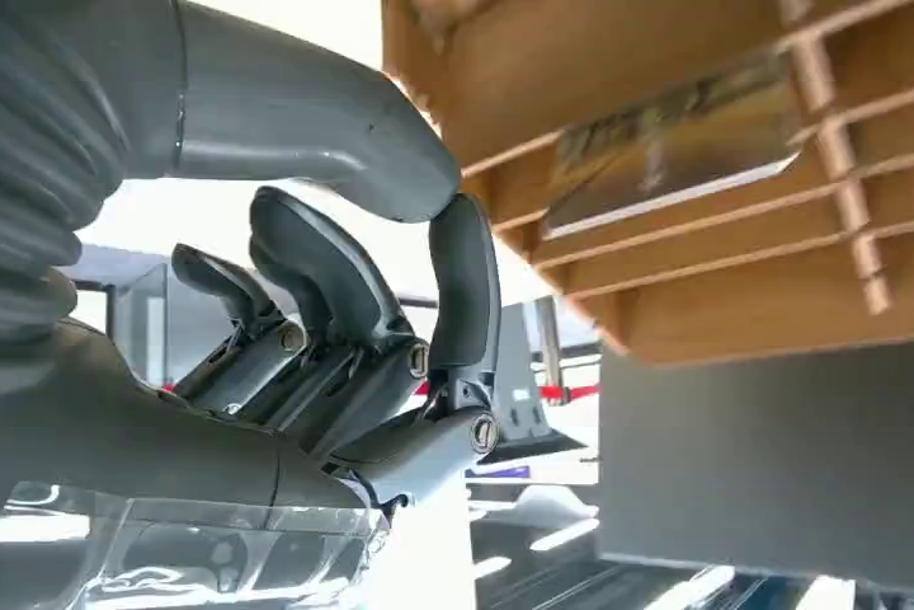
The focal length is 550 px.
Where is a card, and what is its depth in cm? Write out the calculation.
Position in the image: (674, 145)
Endpoints: (552, 178), (792, 104)
Apparent size = √((792 − 552)² + (178 − 104)²) = 251 px
Actual size ≈ 5.4 cm
Depth = focal length × actual size ÷ apparent size = 550 × 5.4 ÷ 251 = 11.8 cm
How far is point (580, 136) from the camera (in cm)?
14.6
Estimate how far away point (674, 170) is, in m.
0.12
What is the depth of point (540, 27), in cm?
16.0
